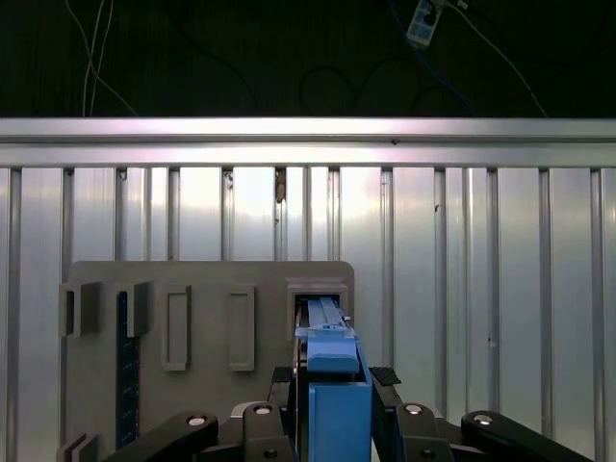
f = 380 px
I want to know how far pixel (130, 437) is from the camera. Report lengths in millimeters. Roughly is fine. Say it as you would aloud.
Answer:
Two hundred fifty-seven millimetres.
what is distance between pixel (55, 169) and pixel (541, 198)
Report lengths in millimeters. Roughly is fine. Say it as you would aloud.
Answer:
Three hundred sixty-nine millimetres.
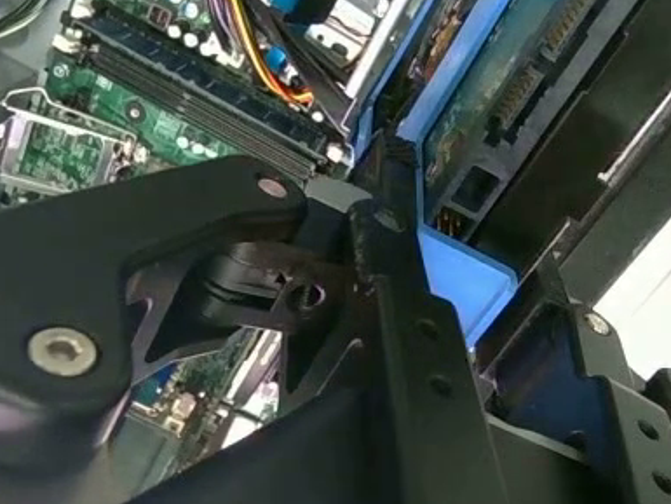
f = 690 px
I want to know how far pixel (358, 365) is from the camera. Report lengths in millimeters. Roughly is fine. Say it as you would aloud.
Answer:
Ninety-four millimetres.
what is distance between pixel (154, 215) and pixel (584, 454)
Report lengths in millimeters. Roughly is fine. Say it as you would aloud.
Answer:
Sixty-eight millimetres.
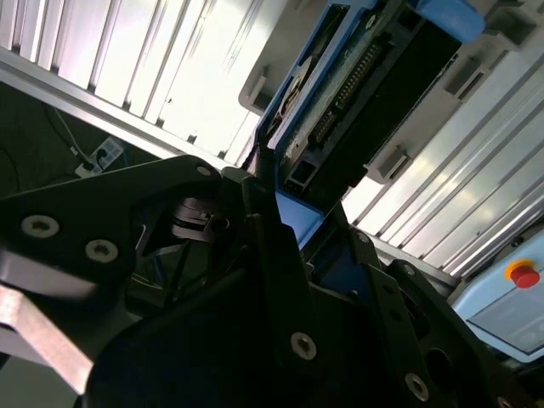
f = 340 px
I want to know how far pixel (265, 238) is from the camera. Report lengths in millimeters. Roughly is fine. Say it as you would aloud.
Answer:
Ninety-two millimetres.
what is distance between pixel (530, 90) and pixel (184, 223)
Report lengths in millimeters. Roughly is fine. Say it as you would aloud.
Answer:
Four hundred seventeen millimetres.
